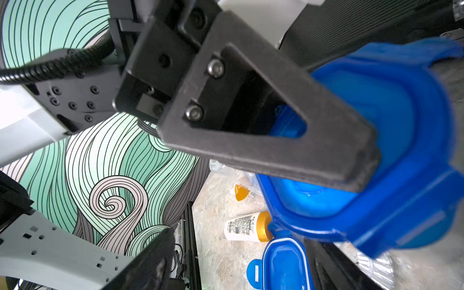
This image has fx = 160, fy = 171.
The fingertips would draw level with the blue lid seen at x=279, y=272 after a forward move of 60 millimeters.
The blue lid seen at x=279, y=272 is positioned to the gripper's right.
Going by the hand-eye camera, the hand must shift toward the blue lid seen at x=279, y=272 down.
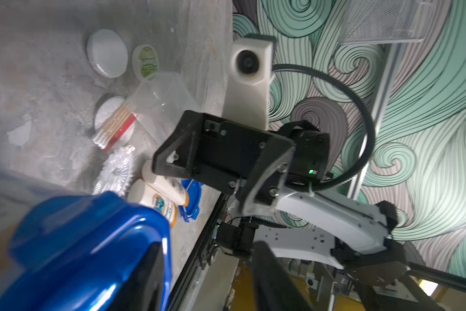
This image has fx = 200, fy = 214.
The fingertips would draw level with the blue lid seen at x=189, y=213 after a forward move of 265 millimeters.
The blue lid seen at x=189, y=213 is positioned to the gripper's left.
